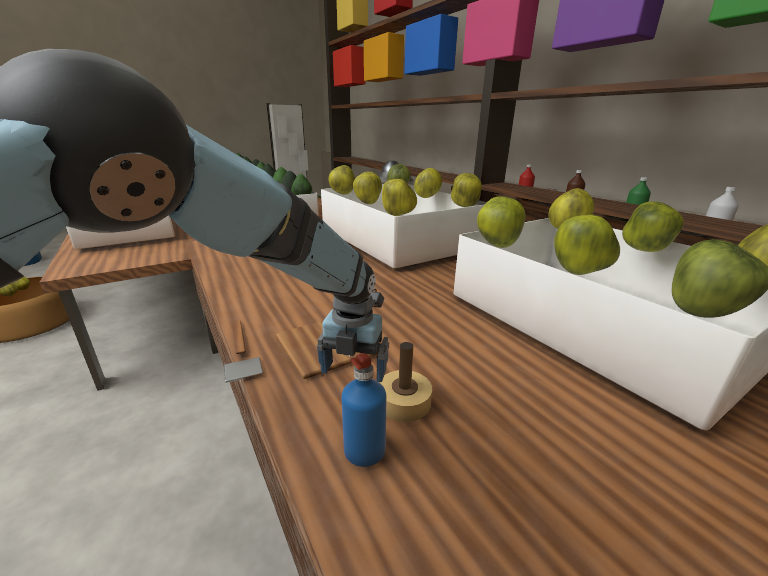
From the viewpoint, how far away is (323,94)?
6.47m

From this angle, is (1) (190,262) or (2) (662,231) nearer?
(2) (662,231)

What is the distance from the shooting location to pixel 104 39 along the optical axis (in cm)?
498.9

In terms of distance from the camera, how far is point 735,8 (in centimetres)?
140.2

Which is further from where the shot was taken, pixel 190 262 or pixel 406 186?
pixel 190 262

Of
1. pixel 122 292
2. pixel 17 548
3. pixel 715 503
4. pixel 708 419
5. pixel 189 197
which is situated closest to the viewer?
pixel 189 197

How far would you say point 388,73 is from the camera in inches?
131.58

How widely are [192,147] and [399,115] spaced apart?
5011 millimetres

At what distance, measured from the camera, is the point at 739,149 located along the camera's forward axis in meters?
2.11

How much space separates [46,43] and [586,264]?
6943mm

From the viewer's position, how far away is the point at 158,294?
317.3cm

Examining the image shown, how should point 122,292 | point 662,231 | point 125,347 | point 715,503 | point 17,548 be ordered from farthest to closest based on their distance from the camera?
point 122,292 > point 125,347 > point 17,548 > point 662,231 > point 715,503

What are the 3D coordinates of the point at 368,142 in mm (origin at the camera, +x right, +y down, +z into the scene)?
(-237, -2222, 5526)

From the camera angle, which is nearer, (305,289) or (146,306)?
(305,289)

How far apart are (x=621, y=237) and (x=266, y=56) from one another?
6.59 m

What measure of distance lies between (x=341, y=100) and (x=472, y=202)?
332.9 cm

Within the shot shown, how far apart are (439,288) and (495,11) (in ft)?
6.34

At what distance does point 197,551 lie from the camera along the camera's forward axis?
1.28 metres

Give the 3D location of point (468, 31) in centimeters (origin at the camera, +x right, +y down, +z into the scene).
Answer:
(57.8, -175.6, 247.7)

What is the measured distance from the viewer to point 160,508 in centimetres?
142.1

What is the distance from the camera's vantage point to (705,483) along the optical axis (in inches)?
28.47

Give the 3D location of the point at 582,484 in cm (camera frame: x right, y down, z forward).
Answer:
(39.4, 39.0, 71.8)

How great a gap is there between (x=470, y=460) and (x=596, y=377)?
505 millimetres
